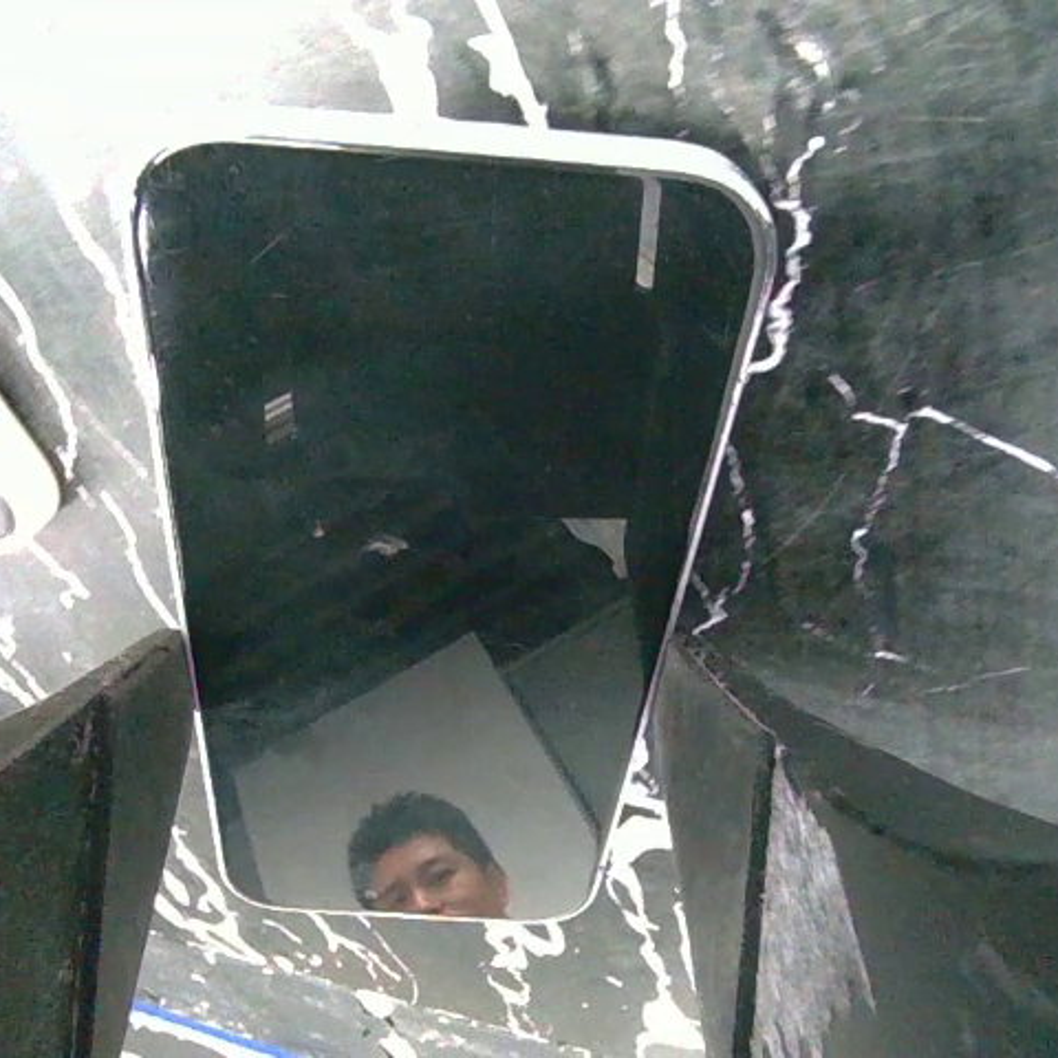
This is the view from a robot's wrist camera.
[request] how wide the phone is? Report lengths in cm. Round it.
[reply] The phone: about 7 cm.
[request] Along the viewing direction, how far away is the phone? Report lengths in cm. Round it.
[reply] Depth: 12 cm.
